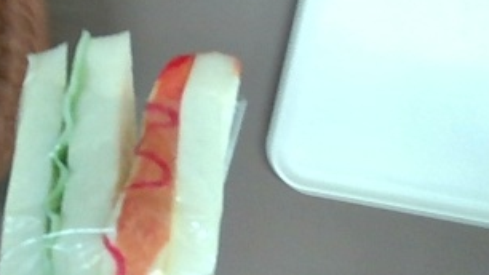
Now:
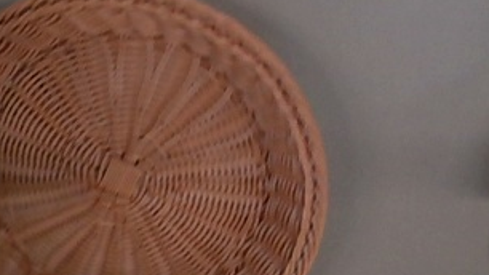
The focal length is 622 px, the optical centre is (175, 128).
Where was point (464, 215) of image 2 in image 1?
hidden
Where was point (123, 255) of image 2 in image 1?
out of view
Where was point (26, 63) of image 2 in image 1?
out of view
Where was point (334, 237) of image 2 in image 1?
hidden
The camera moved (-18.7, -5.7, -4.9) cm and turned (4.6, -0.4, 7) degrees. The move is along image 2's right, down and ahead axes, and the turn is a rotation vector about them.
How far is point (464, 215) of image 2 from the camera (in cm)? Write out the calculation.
Same point in image 1: hidden, so can't triangulate
Estimated depth: about 47.9 cm
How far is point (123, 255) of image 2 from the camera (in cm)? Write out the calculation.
Same point in image 1: out of view, so can't triangulate
Estimated depth: about 49.4 cm
